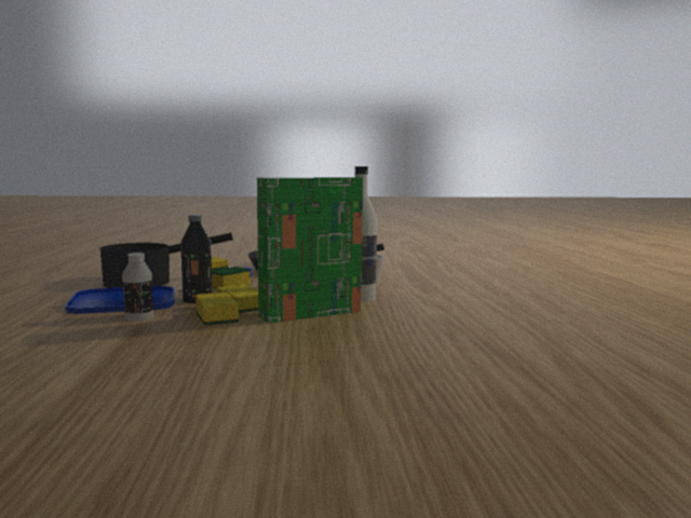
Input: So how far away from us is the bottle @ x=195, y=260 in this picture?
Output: 1.190 m
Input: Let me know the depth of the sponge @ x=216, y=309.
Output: 1.044 m
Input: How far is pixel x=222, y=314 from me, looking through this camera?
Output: 1.050 m
